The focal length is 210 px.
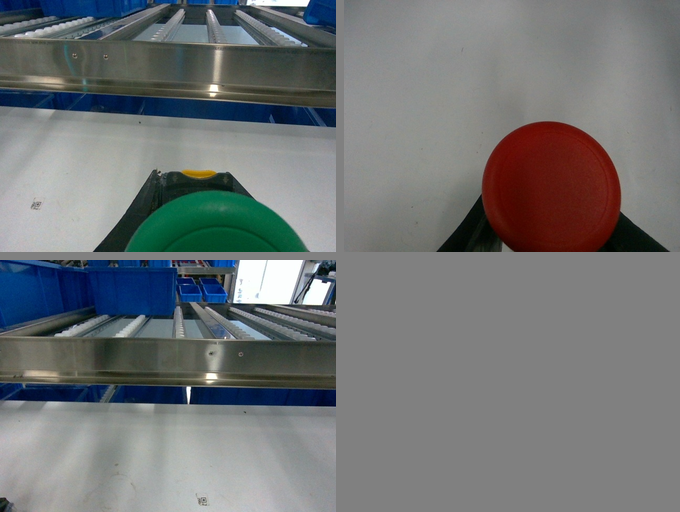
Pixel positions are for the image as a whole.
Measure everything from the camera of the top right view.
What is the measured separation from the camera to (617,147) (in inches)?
5.60

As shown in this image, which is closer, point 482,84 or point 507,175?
point 507,175

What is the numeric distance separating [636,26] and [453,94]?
167mm

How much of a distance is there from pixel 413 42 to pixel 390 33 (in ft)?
0.080

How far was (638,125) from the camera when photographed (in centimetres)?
14.9

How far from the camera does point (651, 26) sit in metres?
0.185

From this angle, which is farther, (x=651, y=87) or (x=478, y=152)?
(x=651, y=87)

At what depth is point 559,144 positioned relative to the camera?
6.6cm

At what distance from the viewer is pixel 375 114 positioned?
0.501 feet

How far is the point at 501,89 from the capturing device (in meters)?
0.160

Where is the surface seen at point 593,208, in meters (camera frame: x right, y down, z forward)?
(0.021, 0.022, 0.060)

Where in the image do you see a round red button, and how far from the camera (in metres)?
(551,186), 0.063 metres

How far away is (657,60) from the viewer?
17.2 cm

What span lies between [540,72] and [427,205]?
124 mm

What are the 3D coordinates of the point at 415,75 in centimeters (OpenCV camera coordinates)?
(-7.9, -4.4, 16.6)

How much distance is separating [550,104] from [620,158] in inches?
2.36

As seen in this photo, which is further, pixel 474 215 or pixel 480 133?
pixel 480 133

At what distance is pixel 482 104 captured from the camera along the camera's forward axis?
0.507 ft
